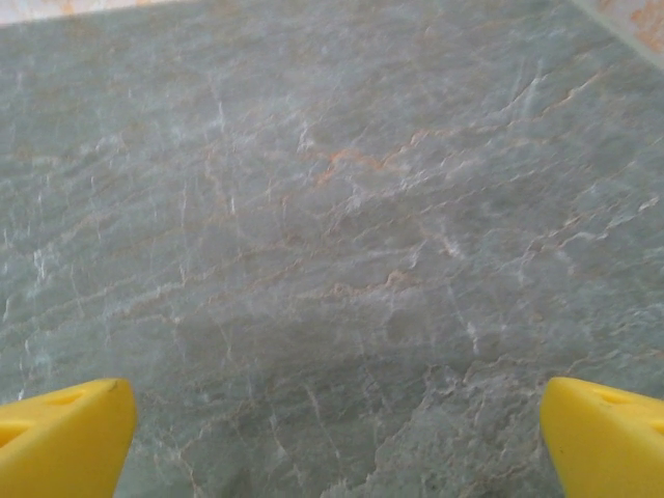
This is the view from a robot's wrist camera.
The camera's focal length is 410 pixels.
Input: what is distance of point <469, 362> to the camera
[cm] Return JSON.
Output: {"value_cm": 14.4}
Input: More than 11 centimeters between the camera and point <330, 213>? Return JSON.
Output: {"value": true}
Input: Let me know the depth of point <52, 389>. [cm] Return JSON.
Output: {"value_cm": 14.8}
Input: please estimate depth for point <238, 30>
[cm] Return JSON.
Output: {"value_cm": 32.5}
